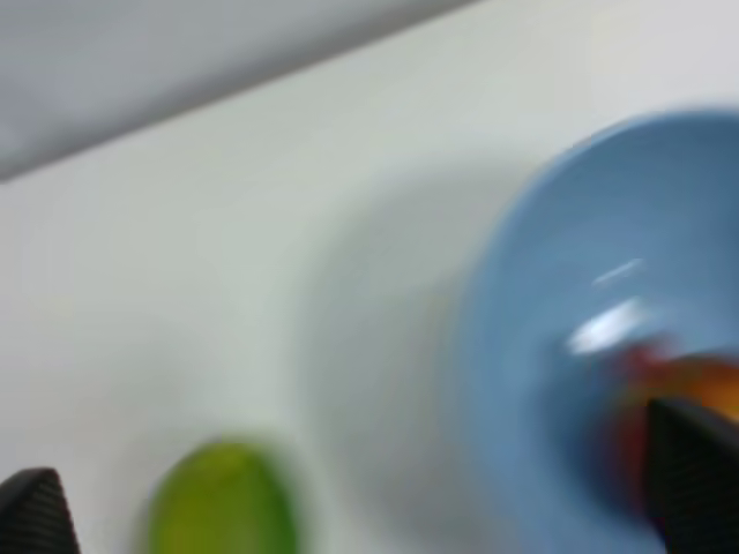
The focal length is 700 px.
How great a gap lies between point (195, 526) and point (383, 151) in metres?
0.18

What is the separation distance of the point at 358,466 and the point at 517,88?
186 mm

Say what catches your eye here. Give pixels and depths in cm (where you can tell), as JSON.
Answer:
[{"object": "bowl", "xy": [601, 335], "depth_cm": 28.2}, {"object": "apple", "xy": [681, 387]}]

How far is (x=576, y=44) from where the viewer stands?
335 millimetres

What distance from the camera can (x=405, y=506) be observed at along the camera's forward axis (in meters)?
0.28

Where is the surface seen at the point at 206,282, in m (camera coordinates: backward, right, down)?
(-0.303, -0.070, 0.004)

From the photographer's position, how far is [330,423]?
28.5 cm

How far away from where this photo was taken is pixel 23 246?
12.15 inches

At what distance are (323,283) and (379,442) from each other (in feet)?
0.23

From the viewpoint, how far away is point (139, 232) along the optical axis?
310mm

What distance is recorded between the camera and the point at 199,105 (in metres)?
0.33

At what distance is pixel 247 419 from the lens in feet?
0.94

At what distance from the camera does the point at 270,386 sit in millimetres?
290

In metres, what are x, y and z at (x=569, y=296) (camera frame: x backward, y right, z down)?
(-0.281, 0.081, 0.009)

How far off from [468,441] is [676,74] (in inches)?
7.74
